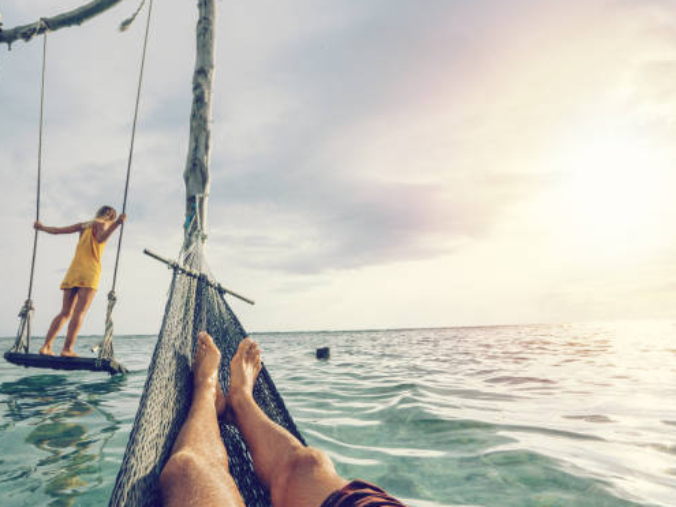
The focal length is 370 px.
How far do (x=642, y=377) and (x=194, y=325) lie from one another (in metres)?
5.87

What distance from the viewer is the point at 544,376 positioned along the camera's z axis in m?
5.47

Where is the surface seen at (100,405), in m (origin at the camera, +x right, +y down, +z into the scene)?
(-2.37, 1.51, 3.58)

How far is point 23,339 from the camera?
13.1 feet

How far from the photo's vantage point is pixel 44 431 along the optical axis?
2670 millimetres

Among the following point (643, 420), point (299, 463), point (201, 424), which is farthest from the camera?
point (643, 420)

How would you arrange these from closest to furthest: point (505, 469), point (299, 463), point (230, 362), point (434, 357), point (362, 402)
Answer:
point (299, 463) < point (505, 469) < point (230, 362) < point (362, 402) < point (434, 357)

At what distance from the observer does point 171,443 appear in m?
1.46

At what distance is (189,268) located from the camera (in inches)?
101

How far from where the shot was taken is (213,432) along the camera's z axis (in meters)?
1.59

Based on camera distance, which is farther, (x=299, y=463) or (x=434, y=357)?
(x=434, y=357)

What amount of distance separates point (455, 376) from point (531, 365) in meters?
2.12

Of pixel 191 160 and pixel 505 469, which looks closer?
pixel 505 469

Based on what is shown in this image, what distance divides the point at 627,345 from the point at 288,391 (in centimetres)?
1176

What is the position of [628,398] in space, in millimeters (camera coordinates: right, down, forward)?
(2982, 1493, 3931)

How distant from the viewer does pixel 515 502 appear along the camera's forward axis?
1.79 meters

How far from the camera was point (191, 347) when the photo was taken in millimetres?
2462

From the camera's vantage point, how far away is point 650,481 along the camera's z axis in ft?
6.57

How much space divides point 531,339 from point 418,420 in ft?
54.5

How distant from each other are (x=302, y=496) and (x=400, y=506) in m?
0.43

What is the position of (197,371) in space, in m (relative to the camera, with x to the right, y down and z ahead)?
(-0.88, 0.73, 2.26)

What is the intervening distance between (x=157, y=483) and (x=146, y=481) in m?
0.08

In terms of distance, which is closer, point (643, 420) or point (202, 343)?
point (202, 343)
